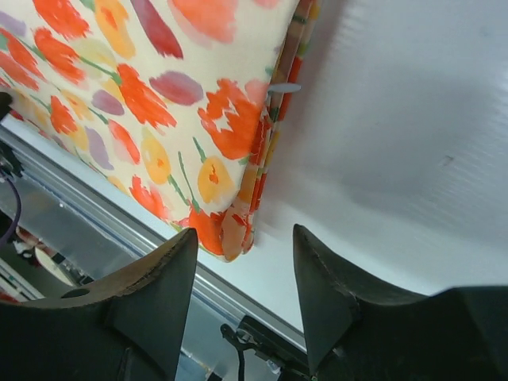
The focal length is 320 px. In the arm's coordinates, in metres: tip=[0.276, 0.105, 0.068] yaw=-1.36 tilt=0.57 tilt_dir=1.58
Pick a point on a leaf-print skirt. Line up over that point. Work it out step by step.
Leaf-print skirt: pixel (147, 87)
Going straight down, the gripper lands at: (286, 183)
Offset right in the image: about -0.067 m
Offset up in the image: about 0.049 m
Image right, in the arm's axes = (cos(yaw), sin(yaw)) = (cos(-1.36), sin(-1.36)) = (0.209, -0.978)
Image up, in the arm's axes = (-sin(yaw), cos(yaw)) = (0.978, 0.209)
Move = offset right * image right + offset up * image up = -0.067 * (0.209, -0.978) + 0.049 * (0.978, 0.209) = (0.034, 0.076) m
Goal = tip + move = (0.276, 0.105) + (0.034, 0.076) = (0.310, 0.181) m
Distance to move = sqrt(0.034^2 + 0.076^2) = 0.083 m
Already lined up (within 0.02 m)? 0.083 >= 0.02, so no
